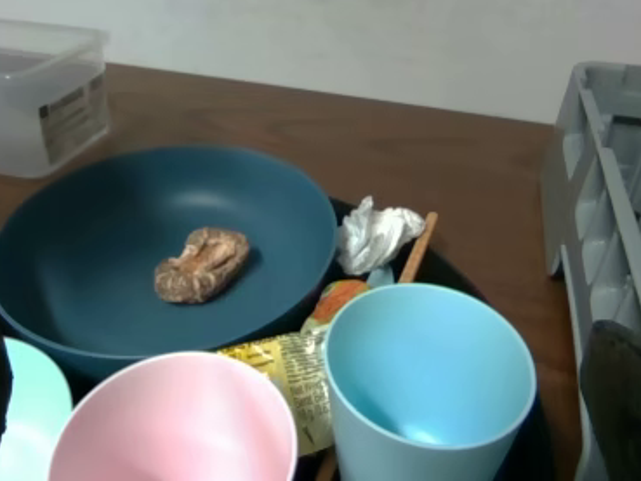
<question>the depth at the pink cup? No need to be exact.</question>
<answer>21 centimeters.</answer>
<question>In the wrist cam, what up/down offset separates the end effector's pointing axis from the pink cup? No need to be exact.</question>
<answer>Down 10 centimeters.</answer>
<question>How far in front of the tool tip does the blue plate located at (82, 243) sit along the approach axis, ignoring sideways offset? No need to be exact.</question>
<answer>25 centimeters.</answer>
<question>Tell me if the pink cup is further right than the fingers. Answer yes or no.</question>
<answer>No.</answer>
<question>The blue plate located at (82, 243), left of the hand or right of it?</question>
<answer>Left.</answer>
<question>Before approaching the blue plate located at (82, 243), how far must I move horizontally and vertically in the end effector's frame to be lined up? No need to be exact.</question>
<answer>Left 14 centimeters, down 13 centimeters.</answer>
